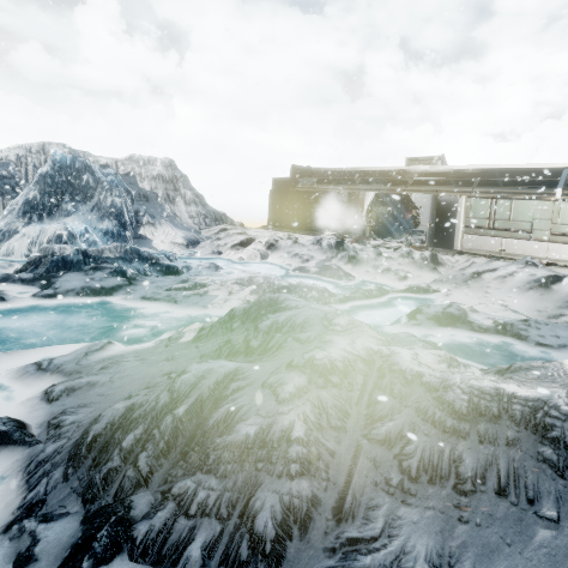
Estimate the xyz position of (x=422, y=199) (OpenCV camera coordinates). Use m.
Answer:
(7.10, -4.35, 18.82)

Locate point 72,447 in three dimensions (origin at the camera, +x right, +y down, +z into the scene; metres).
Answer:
(-2.26, 1.73, 4.50)

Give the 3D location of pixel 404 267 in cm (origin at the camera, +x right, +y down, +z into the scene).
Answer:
(519, -73, 1614)

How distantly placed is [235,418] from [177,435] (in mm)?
620

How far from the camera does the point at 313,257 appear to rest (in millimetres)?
18575

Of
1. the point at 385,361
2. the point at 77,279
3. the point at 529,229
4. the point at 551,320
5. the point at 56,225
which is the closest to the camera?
the point at 385,361

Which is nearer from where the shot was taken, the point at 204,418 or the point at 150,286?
the point at 204,418

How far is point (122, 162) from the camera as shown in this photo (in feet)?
89.3

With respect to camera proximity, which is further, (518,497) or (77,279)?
(77,279)

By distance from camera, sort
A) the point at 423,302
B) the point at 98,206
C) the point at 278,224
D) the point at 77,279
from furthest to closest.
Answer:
1. the point at 278,224
2. the point at 98,206
3. the point at 423,302
4. the point at 77,279

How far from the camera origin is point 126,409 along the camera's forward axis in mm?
4535

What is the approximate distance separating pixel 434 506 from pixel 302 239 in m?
20.4

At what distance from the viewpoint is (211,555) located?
9.98ft

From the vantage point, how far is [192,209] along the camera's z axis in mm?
26732

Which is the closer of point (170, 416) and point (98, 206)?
point (170, 416)

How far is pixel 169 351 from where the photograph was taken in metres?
7.14

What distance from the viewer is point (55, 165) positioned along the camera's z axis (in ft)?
74.1

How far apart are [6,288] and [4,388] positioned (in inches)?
277

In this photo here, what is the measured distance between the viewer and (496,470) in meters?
3.07

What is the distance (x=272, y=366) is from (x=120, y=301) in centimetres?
804

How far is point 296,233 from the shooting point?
82.4ft

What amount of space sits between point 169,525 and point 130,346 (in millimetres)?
5431

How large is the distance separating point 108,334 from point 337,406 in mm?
6823
